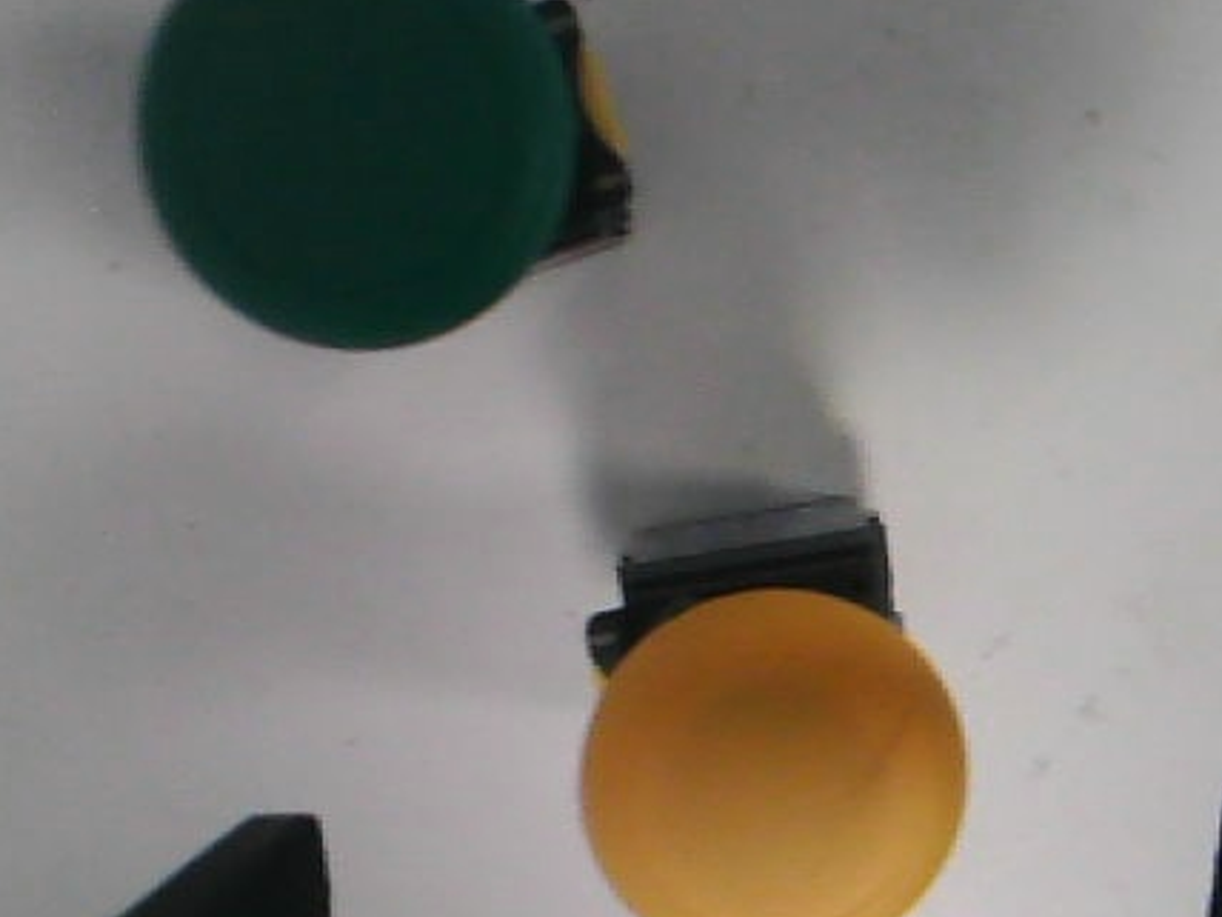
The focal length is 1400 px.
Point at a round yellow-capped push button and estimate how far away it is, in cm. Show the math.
Pixel: (775, 769)
Endpoints: (581, 778), (969, 778)
Apparent span = 969 - 581 = 388 px
Real span: about 4.0 cm
Depth = focal length * real span / apparent span = 1400 * 4.0 / 388 = 14.4 cm
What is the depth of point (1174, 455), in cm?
21.7
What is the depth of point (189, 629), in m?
0.215
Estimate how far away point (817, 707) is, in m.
0.140
